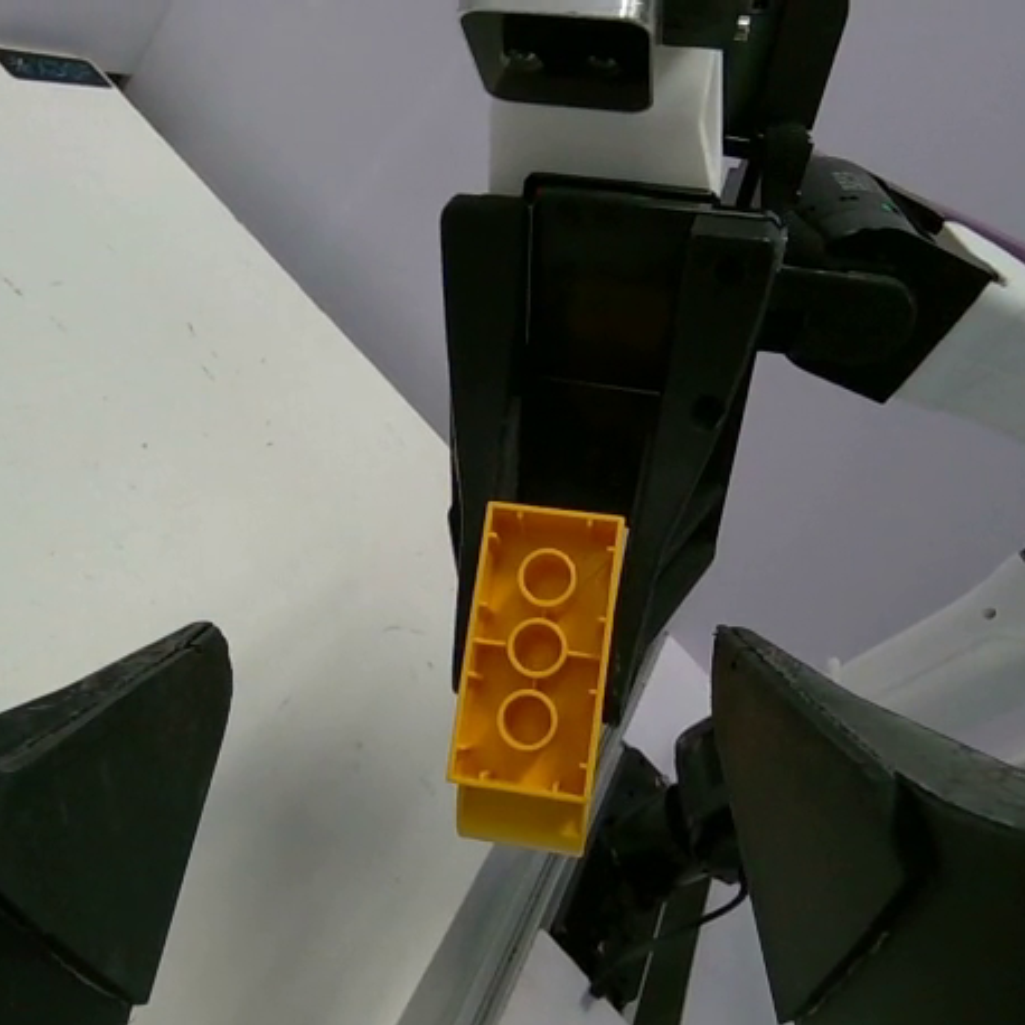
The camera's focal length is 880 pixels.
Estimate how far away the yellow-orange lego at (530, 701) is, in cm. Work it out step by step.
Physical size ≈ 8.0 cm
Edge pixels: (512, 842), (556, 511)
Apparent size = √((556 − 512)² + (842 − 511)²) = 334 px
Distance from the camera = focal length × physical size ÷ apparent size = 880 × 8.0 ÷ 334 = 21.1 cm
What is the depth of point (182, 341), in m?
0.640
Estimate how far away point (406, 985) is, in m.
0.456
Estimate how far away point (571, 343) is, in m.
0.239
